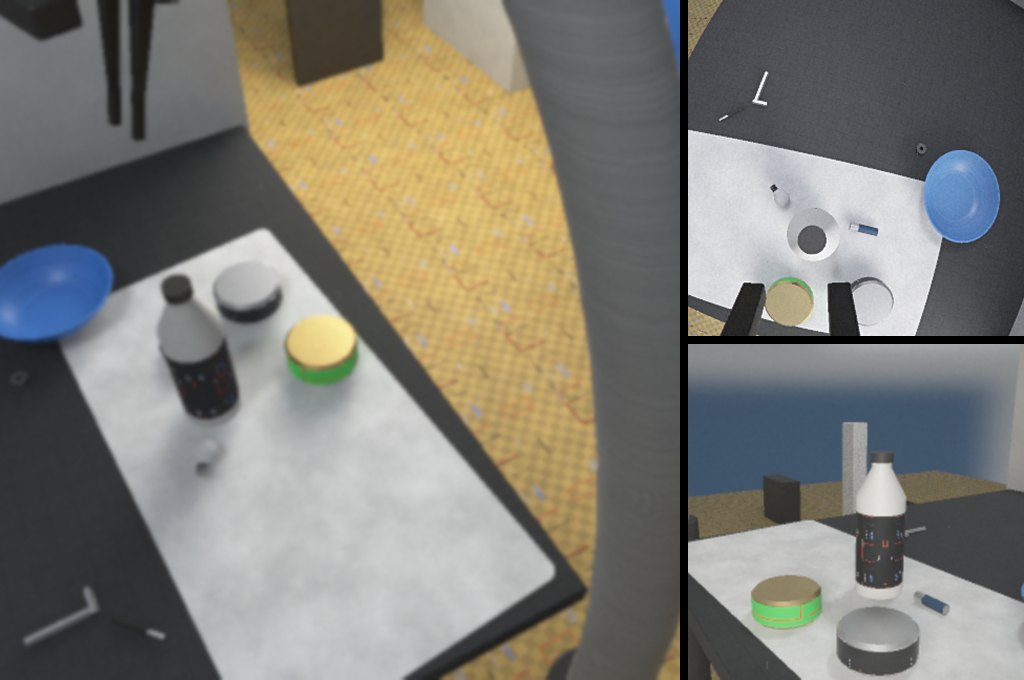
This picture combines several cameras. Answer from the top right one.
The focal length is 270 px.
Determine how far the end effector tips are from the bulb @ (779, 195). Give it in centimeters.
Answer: 34.7 centimeters.
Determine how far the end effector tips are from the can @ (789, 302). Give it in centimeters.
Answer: 35.6 centimeters.
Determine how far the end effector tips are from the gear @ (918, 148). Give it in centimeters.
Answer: 42.9 centimeters.
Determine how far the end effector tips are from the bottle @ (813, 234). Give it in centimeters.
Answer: 17.4 centimeters.
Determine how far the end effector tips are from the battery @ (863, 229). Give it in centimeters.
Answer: 36.1 centimeters.
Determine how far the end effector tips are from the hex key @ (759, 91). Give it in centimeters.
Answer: 44.7 centimeters.
